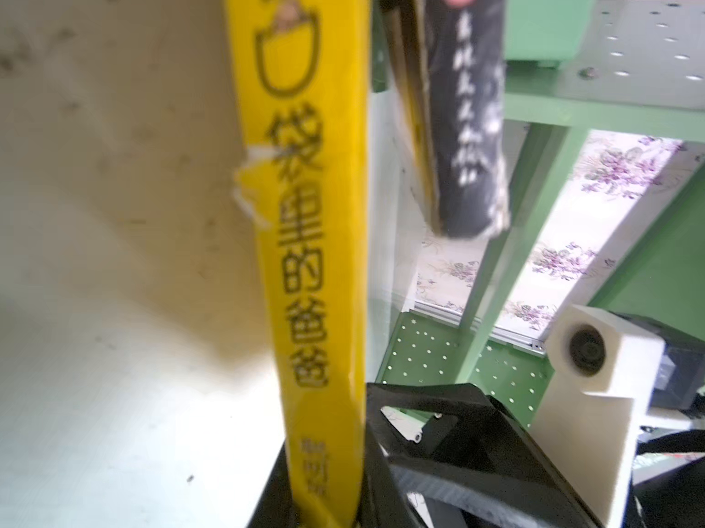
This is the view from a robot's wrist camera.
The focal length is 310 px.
Camera-to-surface at (592,158) range? Measure in cm.
Approx. 50.4 centimeters.
Quick one: depth of the surface at (628,409)? Measure in cm.
Approx. 13.6 centimeters.
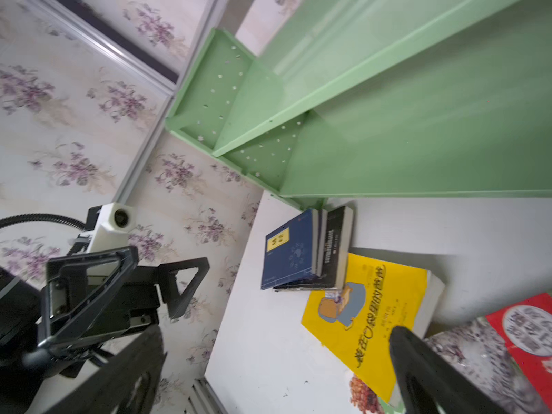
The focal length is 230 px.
Camera-to-yellow label at (278,239) range? Measure in cm.
Approx. 56.7 centimeters.
Quick one: depth of the black book at (337,244)? Measure in cm.
Approx. 42.7 centimeters.
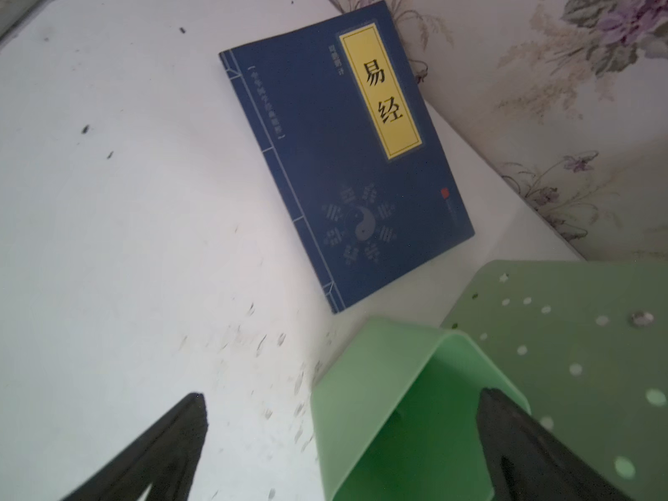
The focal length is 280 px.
Camera-to-surface at (369,280) range? Measure in cm.
Approx. 21.2 centimeters.
Quick one: depth of the navy book at (348,173)? Measure in cm.
Approx. 20.9 centimeters.
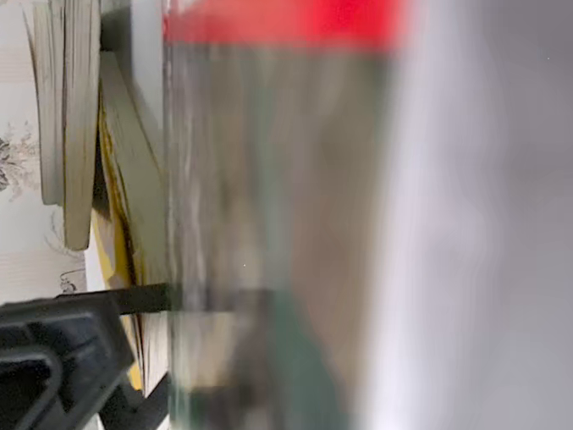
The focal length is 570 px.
Camera-to-surface at (84,179) range? Measure in cm.
Approx. 33.6 centimeters.
Quick one: depth of the surface at (119,126)? Measure in cm.
Approx. 32.1 centimeters.
